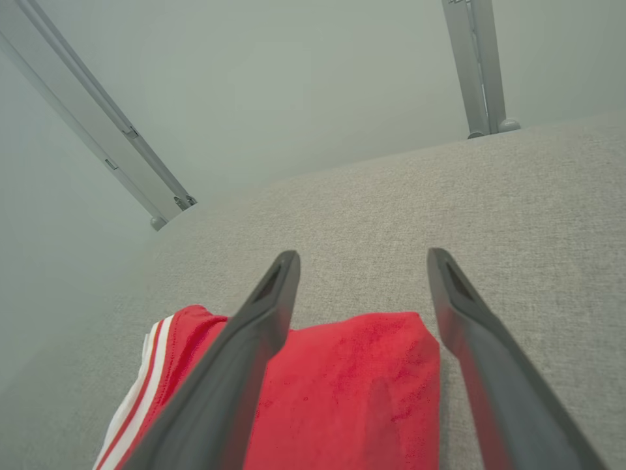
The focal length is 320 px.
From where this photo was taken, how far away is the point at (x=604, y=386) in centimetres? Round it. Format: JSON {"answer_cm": 12}
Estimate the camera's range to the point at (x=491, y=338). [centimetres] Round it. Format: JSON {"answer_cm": 7}
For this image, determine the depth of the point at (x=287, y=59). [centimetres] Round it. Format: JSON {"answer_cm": 69}
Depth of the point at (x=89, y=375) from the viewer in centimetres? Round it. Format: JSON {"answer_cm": 35}
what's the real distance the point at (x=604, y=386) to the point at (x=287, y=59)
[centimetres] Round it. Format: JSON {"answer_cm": 74}
